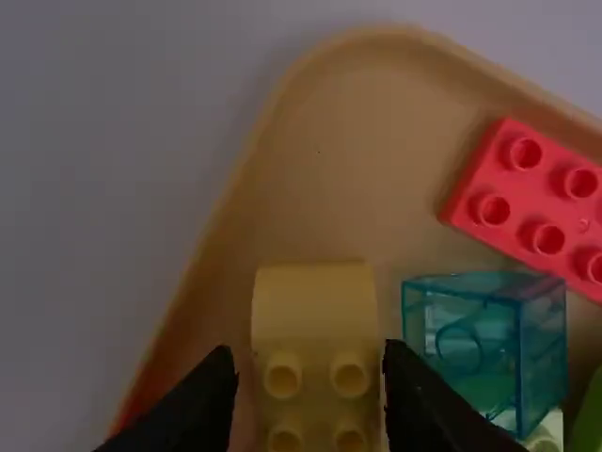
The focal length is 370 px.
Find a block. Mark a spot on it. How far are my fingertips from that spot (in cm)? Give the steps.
Where the fingertips would meet: pixel (310, 363), depth ≈ 9.5 cm
Block: pixel (316, 343), depth ≈ 8.0 cm
Forward = object depth - fingertip depth = 8.0 - 9.5 = -1.5 cm
Right of the fingertips ≈ 0.1 cm
Down from the fingertips ≈ -1.0 cm
Straight-line distance = √(forward² + right² + down²) = √((-1.5)² + 0.1² + (-1.0)²) = 1.8 cm
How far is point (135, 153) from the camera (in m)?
0.11
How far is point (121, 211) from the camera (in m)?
0.12
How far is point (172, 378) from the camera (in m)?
0.11
